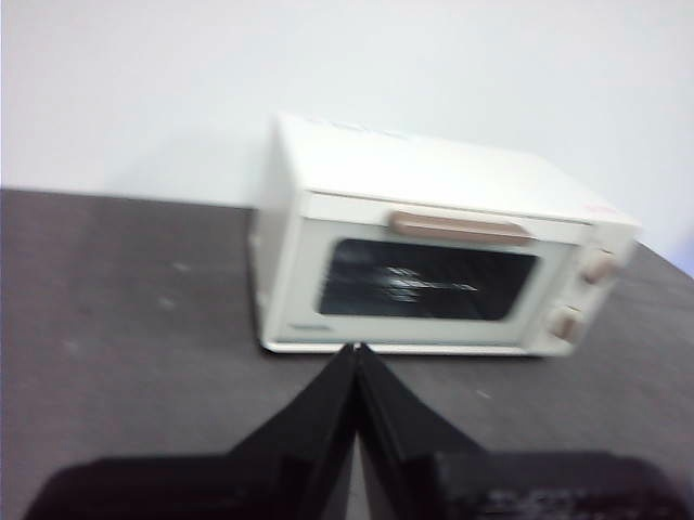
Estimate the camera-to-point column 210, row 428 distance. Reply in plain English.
The camera is separated from point column 210, row 428 by 41.2 cm.
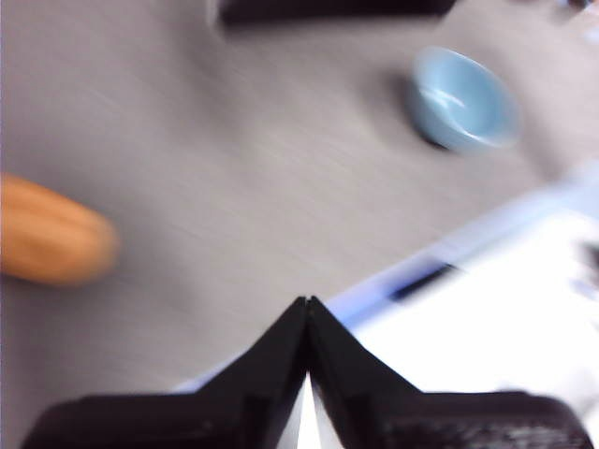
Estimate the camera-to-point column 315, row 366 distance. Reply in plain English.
The camera is separated from point column 315, row 366 by 10.5 cm.
